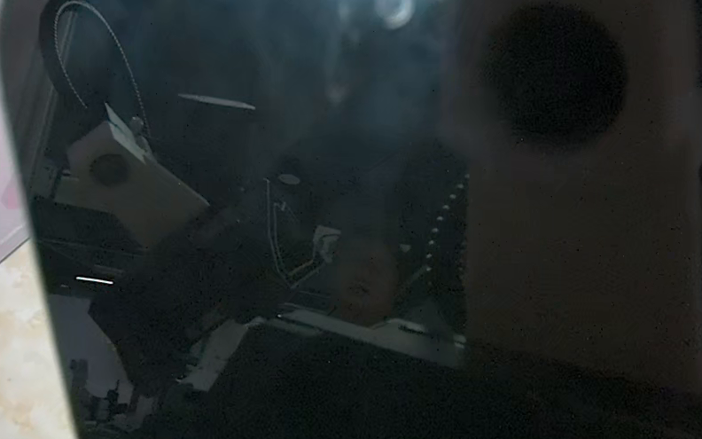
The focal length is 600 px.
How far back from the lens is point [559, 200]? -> Estimated at 4.8 cm.
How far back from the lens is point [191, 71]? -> Estimated at 5.6 cm.
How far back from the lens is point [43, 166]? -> Estimated at 6.3 cm.
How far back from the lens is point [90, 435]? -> Estimated at 7.0 cm.
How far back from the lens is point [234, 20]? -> Estimated at 5.4 cm.
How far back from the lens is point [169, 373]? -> Estimated at 6.4 cm.
